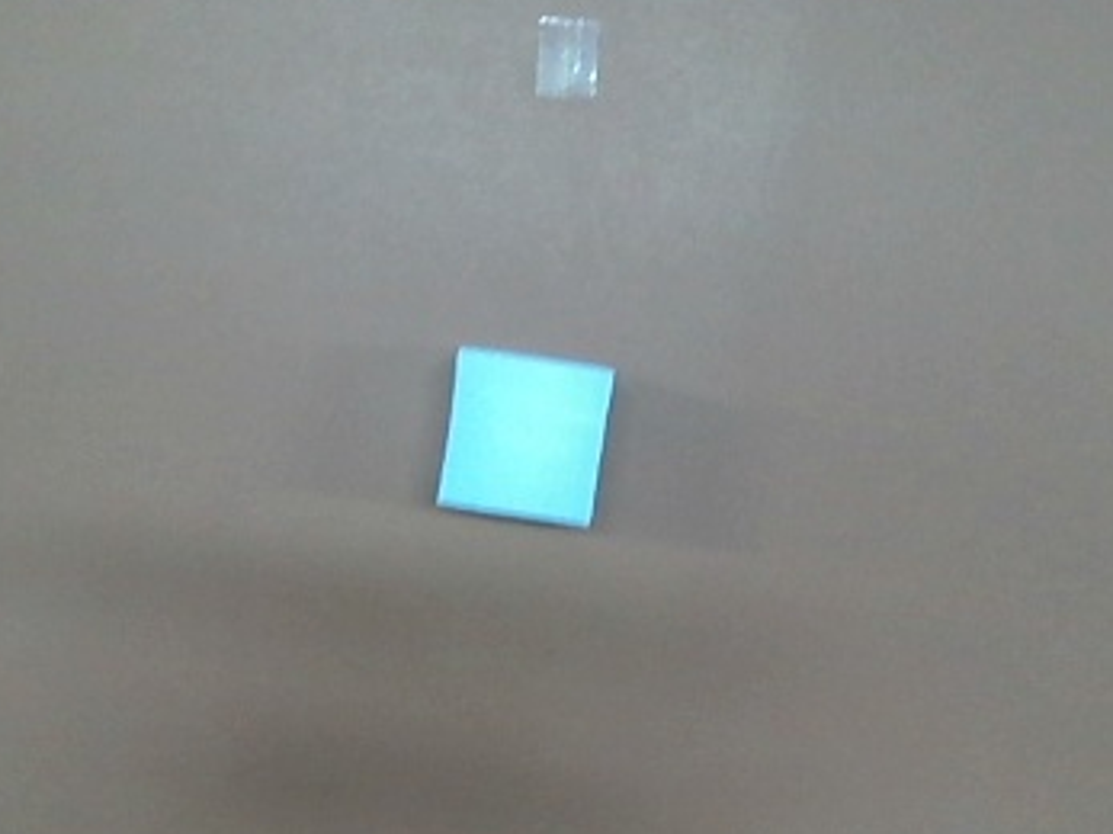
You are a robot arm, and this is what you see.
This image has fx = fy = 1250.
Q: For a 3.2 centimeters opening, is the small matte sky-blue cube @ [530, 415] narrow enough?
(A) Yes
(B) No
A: B
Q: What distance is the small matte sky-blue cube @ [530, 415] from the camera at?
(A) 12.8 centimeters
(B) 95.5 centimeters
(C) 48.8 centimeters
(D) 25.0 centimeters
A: C
